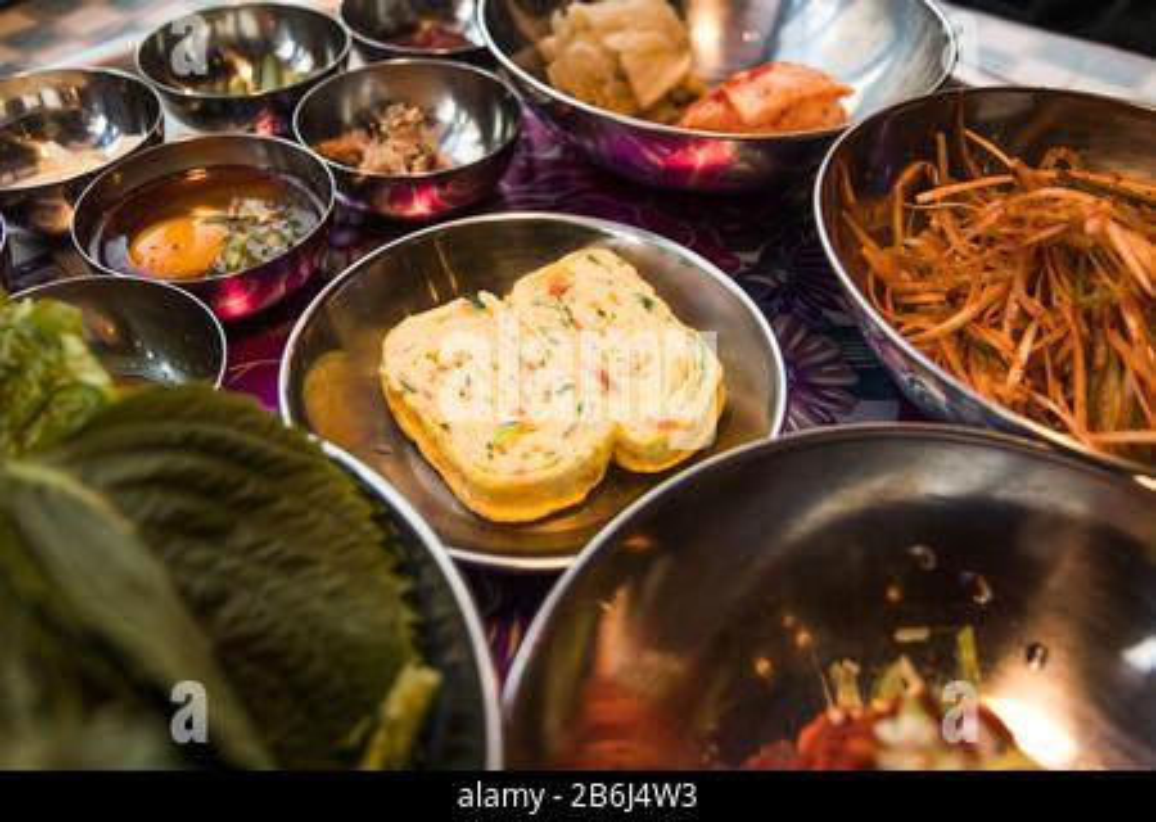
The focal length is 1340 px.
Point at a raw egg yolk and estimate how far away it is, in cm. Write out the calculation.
Position in the image: (178, 247)
Opposite edges: (129, 255), (224, 237)
Size in pixels = √((224 − 129)² + (255 − 237)²) = 97 px
True size ≈ 3.2 cm
Distance = focal length × true size ÷ size in pixels = 1340 × 3.2 ÷ 97 = 44.2 cm
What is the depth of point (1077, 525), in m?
0.324
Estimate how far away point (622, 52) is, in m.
0.492
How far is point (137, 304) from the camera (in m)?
0.408
